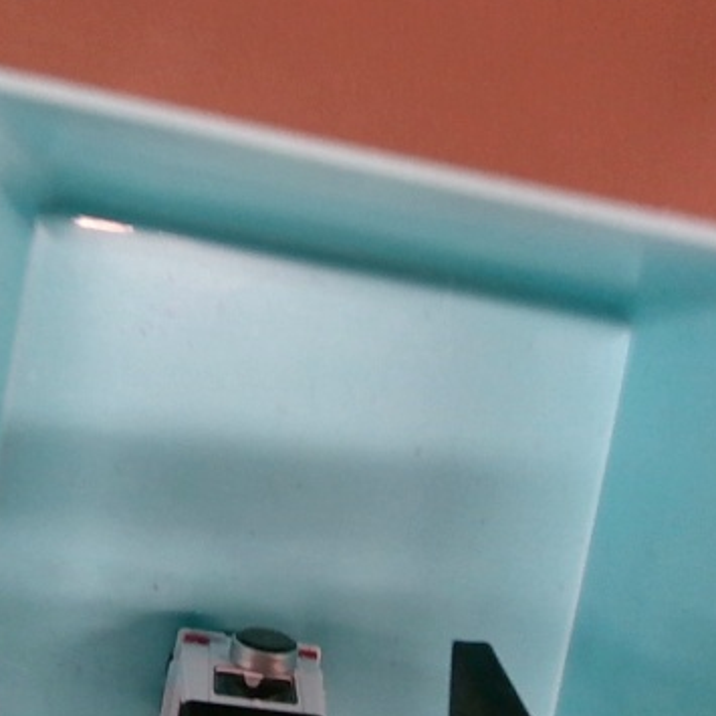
- Robot self-check: advance 50 mm in gripper direction; still short of the turquoise bin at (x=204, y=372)? Format: JSON
- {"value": true}
- The turquoise bin: left or right of the hand? Format: JSON
- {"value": "left"}
- From what the wrist cam shows, up or down to be dead-on the turquoise bin? Format: JSON
- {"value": "up"}
